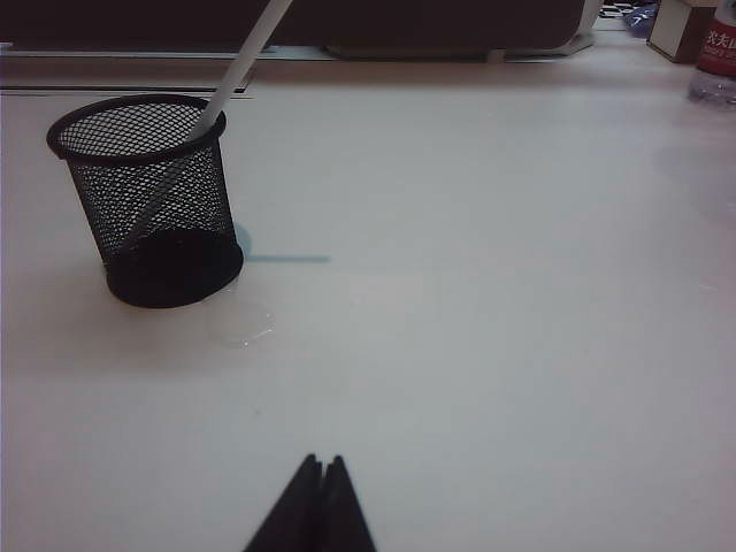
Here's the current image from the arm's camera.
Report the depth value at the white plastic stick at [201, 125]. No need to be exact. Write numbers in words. Two hundred seventy-five millimetres.
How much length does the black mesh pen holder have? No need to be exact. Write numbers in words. One hundred twenty-eight millimetres.
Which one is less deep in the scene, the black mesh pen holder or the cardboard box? The black mesh pen holder.
